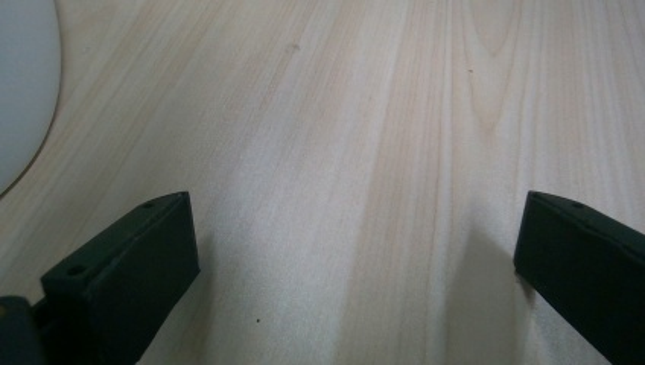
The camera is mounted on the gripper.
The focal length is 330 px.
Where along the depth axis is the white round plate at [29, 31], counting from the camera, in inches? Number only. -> 4.6
